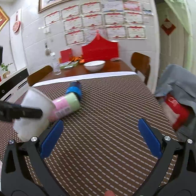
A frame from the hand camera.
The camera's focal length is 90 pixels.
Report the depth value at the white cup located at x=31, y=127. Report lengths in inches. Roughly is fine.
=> Close to 5 inches.
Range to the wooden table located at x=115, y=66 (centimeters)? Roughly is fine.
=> Close to 75 centimeters.
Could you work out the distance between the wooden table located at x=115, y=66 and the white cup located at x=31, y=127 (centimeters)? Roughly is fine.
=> About 75 centimeters, straight-line.
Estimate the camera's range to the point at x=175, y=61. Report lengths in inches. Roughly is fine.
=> Maybe 54 inches.
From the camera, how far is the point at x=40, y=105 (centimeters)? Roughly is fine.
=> The depth is 13 centimeters.
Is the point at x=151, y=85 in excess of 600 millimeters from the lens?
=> Yes.
